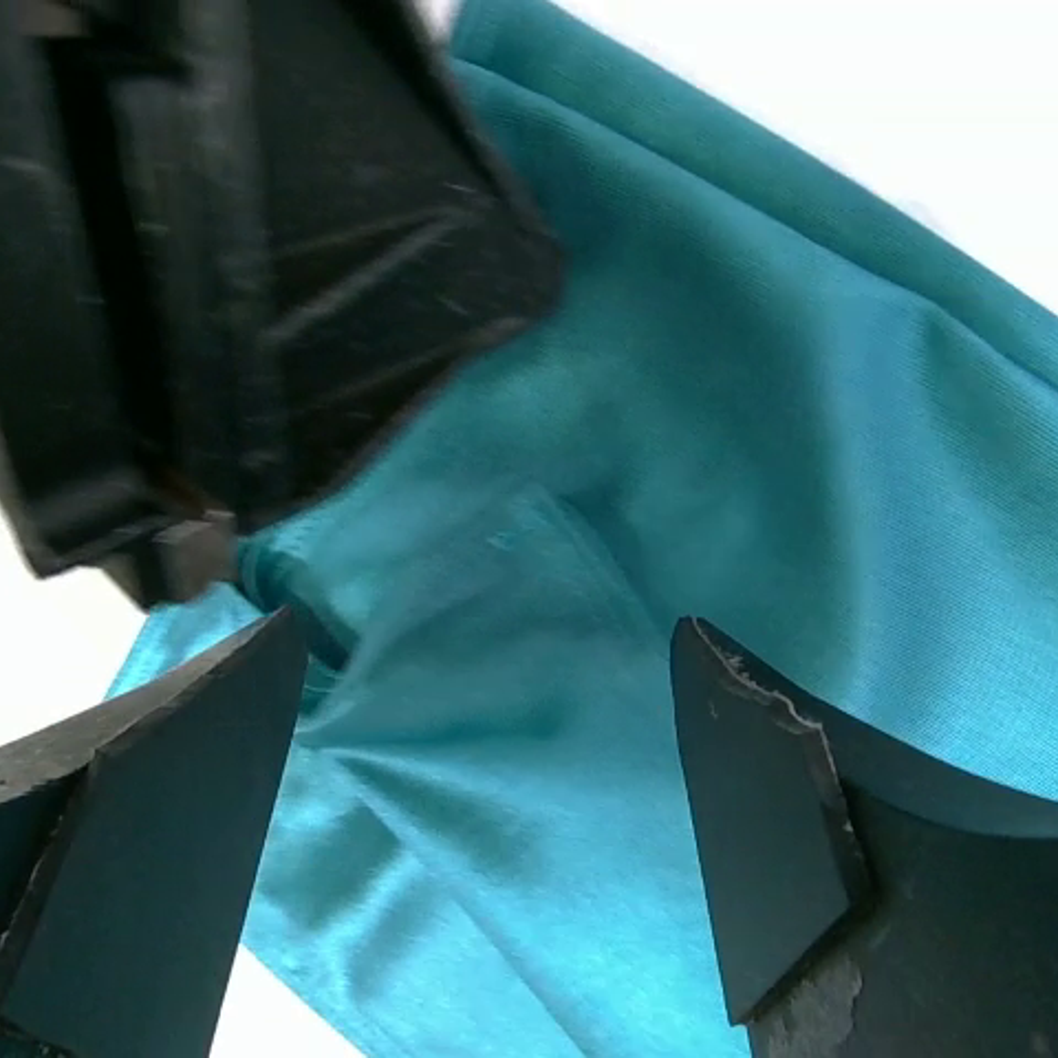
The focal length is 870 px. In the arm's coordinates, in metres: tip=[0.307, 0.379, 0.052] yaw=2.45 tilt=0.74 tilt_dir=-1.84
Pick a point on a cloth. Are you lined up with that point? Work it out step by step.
Cloth: pixel (787, 424)
Where the gripper would land if lowered vertically: (545, 589)
Error right in the image ~ 0.046 m
Error up in the image ~ 0.035 m
Image right, in the arm's axes = (cos(yaw), sin(yaw)) = (cos(2.45), sin(2.45)) = (-0.770, 0.638)
Image up, in the arm's axes = (-sin(yaw), cos(yaw)) = (-0.638, -0.770)
Move = error right * image right + error up * image up = 0.046 * (-0.770, 0.638) + 0.035 * (-0.638, -0.770) = (-0.058, 0.002) m
Goal = tip + move = (0.307, 0.379) + (-0.058, 0.002) = (0.249, 0.381) m
Length of the move = sqrt((-0.058)**2 + 0.002**2) = 0.058 m
Lined up (within 0.02 m)? 0.058 >= 0.02, so no
